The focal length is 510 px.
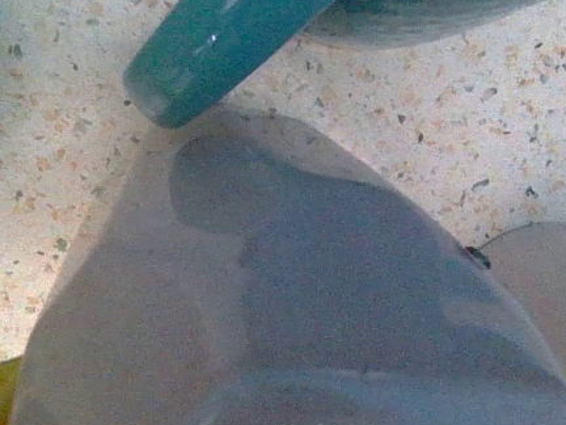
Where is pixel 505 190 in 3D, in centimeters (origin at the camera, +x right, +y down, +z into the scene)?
(7.1, -0.7, 16.4)

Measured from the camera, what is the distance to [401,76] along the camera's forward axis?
14.7cm

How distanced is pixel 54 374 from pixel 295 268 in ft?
0.109

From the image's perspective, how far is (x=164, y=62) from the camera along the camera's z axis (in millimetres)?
81

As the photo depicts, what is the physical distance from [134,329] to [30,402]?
0.017 m

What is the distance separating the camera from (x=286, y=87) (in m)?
0.141

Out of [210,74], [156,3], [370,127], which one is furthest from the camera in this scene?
[370,127]

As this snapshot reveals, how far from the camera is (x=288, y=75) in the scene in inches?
5.52

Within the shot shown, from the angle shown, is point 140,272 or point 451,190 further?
point 451,190

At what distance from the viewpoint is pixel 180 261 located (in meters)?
0.069

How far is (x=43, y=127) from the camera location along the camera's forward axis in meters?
0.131

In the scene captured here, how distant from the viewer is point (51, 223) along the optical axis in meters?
0.138

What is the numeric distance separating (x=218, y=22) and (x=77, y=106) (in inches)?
2.97

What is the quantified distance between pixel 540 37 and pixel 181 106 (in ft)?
0.391

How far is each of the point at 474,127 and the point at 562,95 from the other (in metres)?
0.031

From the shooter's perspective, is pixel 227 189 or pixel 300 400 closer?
pixel 300 400

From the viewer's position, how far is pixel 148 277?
6.8 cm

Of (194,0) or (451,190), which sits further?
(451,190)

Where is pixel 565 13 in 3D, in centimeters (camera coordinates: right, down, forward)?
(8.4, -5.9, 15.2)

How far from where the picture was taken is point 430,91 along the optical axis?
15.0 cm

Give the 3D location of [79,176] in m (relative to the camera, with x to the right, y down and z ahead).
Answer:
(-0.055, -0.010, 0.136)

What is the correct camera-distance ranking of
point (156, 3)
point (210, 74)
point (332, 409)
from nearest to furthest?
point (332, 409)
point (210, 74)
point (156, 3)

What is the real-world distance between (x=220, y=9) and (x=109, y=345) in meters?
0.046
